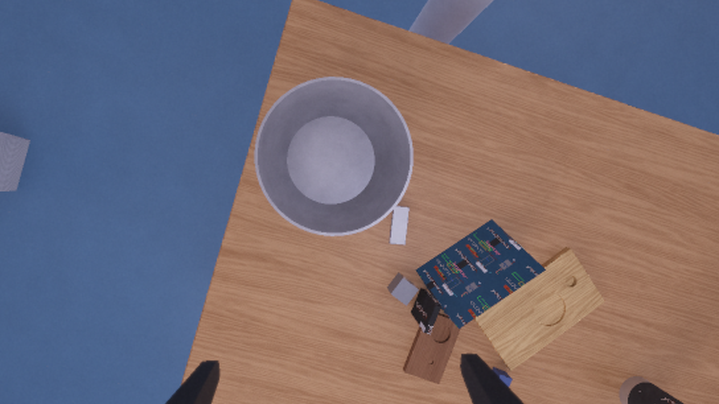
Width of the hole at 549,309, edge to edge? 1.9 inches
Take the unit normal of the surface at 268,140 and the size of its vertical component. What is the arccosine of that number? 83°
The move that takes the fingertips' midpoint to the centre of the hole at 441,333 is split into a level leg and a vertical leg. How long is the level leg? 9.2 inches
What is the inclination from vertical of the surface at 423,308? 0°
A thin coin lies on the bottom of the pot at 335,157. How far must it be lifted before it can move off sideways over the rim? 4.4 inches
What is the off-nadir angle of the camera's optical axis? 8°
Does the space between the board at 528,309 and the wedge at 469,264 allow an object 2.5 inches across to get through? no
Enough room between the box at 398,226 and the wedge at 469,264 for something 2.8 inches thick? no
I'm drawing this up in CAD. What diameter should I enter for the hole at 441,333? 1.0 inches
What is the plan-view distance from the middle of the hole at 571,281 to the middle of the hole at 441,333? 7.9 inches
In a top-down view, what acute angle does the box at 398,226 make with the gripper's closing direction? 83°
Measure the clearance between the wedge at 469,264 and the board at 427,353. 0.3 inches
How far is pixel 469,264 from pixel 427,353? 5.4 inches
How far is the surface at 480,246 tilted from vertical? 42°
